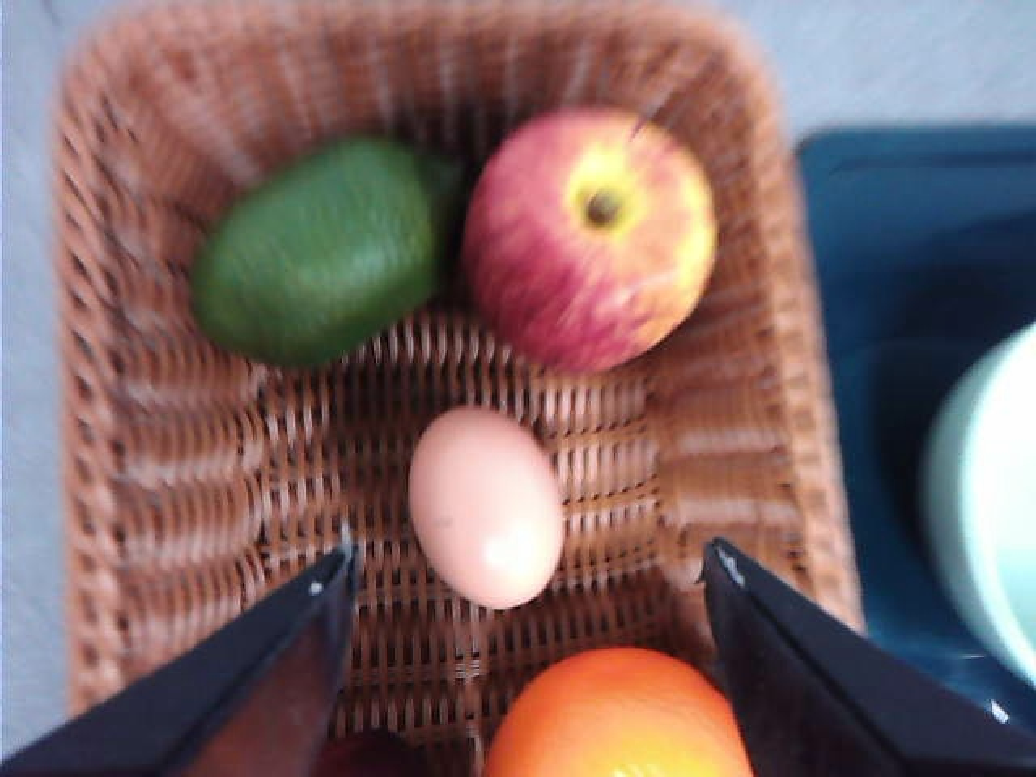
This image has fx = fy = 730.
[request] Need to know how long the green fruit is before moving on. Give it in centimeters.
[reply] about 8.5 centimeters
[request] Would you say the egg is wider than 2 centimeters? Yes or no?
[reply] yes
[request] how wide the green fruit is, in centimeters?
[reply] about 5.0 centimeters
[request] will need to grip the red-yellow apple, how wide is it
Give it in centimeters.
[reply] about 6.8 centimeters
[request] What's the spatial distance between the egg at (x=486, y=504) and the orange at (x=614, y=719), in centimeters?
[reply] about 6.4 centimeters
[request] For this image, determine the depth of the basket. Give it in centimeters.
[reply] about 19.3 centimeters
